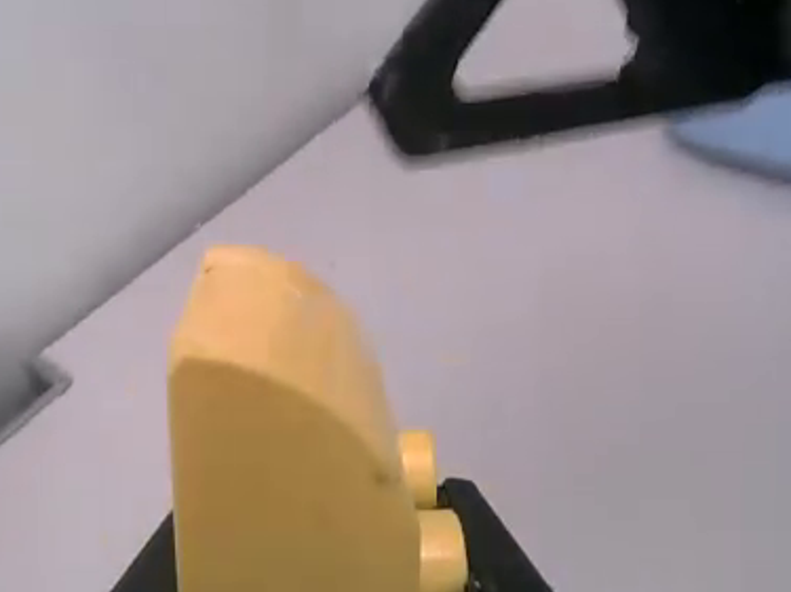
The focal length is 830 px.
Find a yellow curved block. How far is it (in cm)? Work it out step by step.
Position in the image: (294, 506)
Endpoints: (176, 497), (403, 486)
Size in pixels = √((403 - 176)² + (497 - 486)²) = 227 px
True size ≈ 1.9 cm
Distance from the camera = focal length · true size / size in pixels = 830 · 1.9 / 227 = 6.9 cm
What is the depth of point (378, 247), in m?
0.450
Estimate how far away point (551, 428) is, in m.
0.349
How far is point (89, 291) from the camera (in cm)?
45.9
